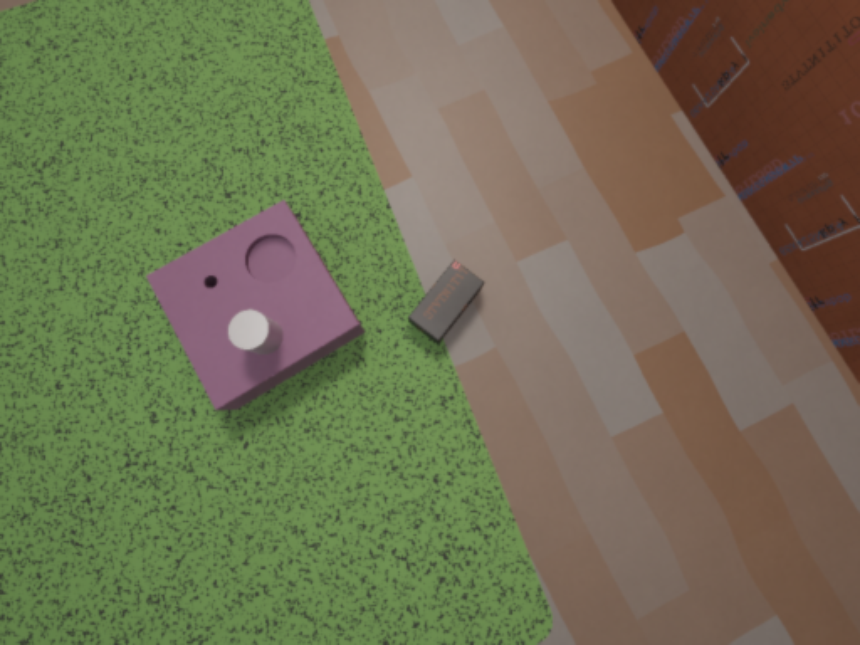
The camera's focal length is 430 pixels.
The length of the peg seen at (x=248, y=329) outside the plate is 1.1 inches.
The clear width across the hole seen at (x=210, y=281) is 0.4 inches.
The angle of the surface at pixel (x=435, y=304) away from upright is 90 degrees.
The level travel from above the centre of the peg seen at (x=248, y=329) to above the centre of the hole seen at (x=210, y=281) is 2.2 inches.
